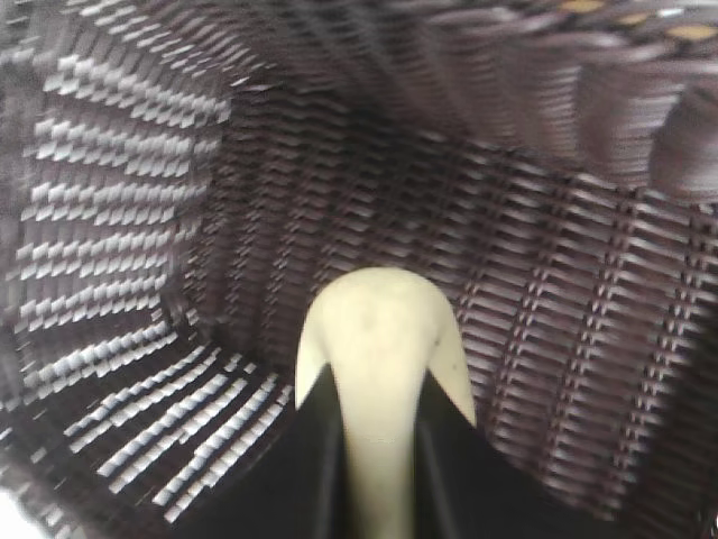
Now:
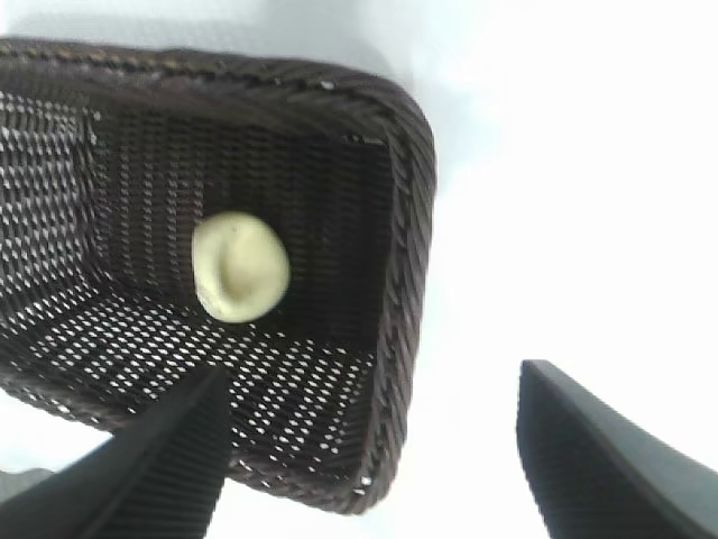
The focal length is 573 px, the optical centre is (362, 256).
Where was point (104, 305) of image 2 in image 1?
[182, 370]
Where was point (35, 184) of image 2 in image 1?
[126, 165]
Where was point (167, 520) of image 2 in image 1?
on the gripper
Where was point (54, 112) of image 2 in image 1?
[185, 61]
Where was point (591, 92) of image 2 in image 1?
out of view
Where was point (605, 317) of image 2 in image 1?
out of view
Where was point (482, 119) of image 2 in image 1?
out of view
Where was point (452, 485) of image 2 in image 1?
out of view
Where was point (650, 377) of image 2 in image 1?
out of view
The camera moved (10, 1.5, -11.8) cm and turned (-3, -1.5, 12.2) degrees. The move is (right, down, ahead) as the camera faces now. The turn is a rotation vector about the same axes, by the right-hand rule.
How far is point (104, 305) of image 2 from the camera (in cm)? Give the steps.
Match in image 1: (182, 370)
Lens distortion: small
Without the rotation = (182, 370) rotated by (3, 1.5, -12.2) degrees = (224, 372)
Disparity in x = 224 - 104 = 120 px
Pixels from centre = 224 - 362 = -138 px
Depth = (focal length * move right - pixels from centre * move ahead) / disparity = (573 * 10 - (-138) * (-11.8)) / 120 = (5730 - 1628.4) / 120 = 4101.6 / 120 = 34.2 cm
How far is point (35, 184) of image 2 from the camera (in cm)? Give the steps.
Match in image 1: (126, 165)
Lens distortion: small
Without the rotation = (126, 165) rotated by (3, 1.5, -12.2) degrees = (125, 186)
Disparity in x = 125 - 35 = 90 px
Pixels from centre = 125 - 362 = -237 px
Depth = (focal length * move right - pixels from centre * move ahead) / disparity = (573 * 10 - (-237) * (-11.8)) / 90 = (5730 - 2796.6) / 90 = 2933.4 / 90 = 32.6 cm
